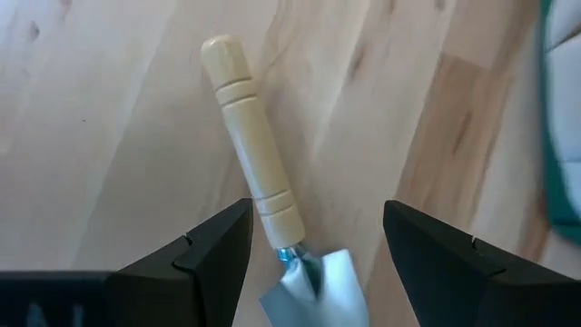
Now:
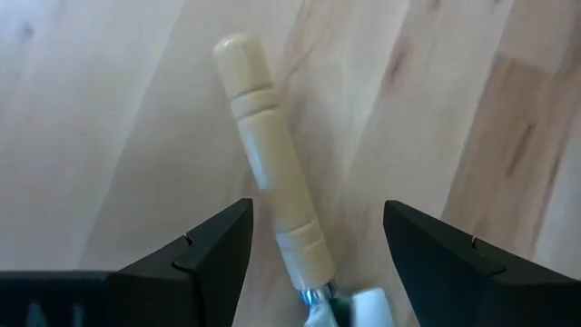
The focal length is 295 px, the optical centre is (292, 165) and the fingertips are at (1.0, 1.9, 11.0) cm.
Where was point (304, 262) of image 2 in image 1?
[279, 224]
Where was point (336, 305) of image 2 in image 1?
[308, 265]
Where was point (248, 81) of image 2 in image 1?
[230, 73]
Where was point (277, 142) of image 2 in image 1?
[256, 125]
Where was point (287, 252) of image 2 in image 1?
[264, 216]
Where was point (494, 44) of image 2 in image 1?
[439, 45]
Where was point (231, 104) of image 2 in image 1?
[216, 93]
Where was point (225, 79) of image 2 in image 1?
[211, 72]
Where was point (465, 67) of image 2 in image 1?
[415, 64]
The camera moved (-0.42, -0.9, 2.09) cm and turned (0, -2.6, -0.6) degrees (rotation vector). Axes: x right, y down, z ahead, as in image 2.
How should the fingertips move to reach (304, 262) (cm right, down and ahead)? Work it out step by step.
In image 1: (279, 224)
Lens distortion: small
Without the rotation = (279, 224) rotated by (0, 2.6, 0.6) degrees = (292, 224)
Disparity in y = 224 - 262 = -38 px
Pixels from centre = 224 - 165 = 59 px
Depth = (focal length * move down - pixels from centre * move ahead) / disparity = (295 * (-0.9) - 59 * 2.09) / (-38) = (-265.5 - 123.31) / (-38) = -388.81 / (-38) = 10.2 cm
Right of the camera = (x - centre x) * depth / focal length = (304 - 292) * 10.2 / 295 = 0.4 cm
Down from the camera = (y - centre y) * depth / focal length = (262 - 165) * 10.2 / 295 = 3.4 cm
From the fingertips = (right, down, depth) - fingertips = (0.4, 3.4, 10.2) - (1.0, 1.9, 11.0) = (-0.6, 1.5, -0.8) cm
Between the fingers? maybe
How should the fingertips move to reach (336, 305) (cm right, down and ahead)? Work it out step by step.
In image 1: (308, 265)
Lens distortion: small
Without the rotation = (308, 265) rotated by (0, 2.6, 0.6) degrees = (320, 266)
Disparity in y = 266 - 305 = -39 px
Pixels from centre = 266 - 165 = 101 px
Depth = (focal length * move down - pixels from centre * move ahead) / disparity = (295 * (-0.9) - 101 * 2.09) / (-39) = (-265.5 - 211.09) / (-39) = -476.59 / (-39) = 12.2 cm
Right of the camera = (x - centre x) * depth / focal length = (336 - 292) * 12.2 / 295 = 1.8 cm
Down from the camera = (y - centre y) * depth / focal length = (305 - 165) * 12.2 / 295 = 5.8 cm
From the fingertips = (right, down, depth) - fingertips = (1.8, 5.8, 12.2) - (1.0, 1.9, 11.0) = (0.8, 3.9, 1.2) cm
Between the fingers? no
